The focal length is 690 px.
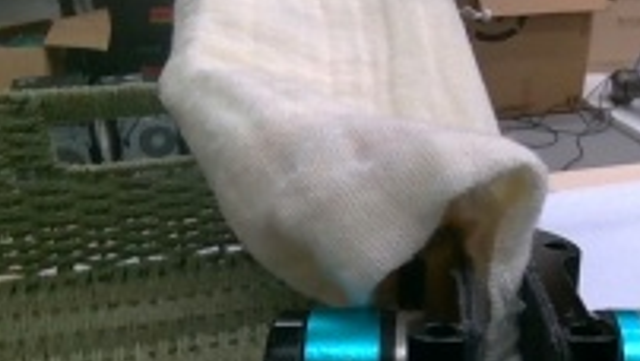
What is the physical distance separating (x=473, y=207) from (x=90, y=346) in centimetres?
32.3

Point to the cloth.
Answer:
[346,112]

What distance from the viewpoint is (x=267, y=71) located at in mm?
145

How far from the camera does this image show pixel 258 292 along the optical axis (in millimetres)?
413

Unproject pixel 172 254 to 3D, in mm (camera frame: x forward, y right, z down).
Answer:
(447, -91, 48)

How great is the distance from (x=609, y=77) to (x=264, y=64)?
292.2 centimetres

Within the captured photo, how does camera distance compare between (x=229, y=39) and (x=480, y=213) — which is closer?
(x=480, y=213)

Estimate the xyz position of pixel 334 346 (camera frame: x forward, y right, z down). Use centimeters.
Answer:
(8.5, 0.2, 2.1)

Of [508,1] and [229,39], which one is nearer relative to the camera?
[229,39]

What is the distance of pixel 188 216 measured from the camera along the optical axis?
44.3cm

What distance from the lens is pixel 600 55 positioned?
2.98 m

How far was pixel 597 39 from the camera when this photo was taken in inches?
116.02

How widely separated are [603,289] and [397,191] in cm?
37.6

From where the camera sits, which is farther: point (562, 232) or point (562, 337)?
point (562, 232)

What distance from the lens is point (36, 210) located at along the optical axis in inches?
16.72

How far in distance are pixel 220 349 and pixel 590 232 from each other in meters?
0.29

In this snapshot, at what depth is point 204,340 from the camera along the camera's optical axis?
376 millimetres

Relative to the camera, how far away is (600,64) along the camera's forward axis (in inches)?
118.00
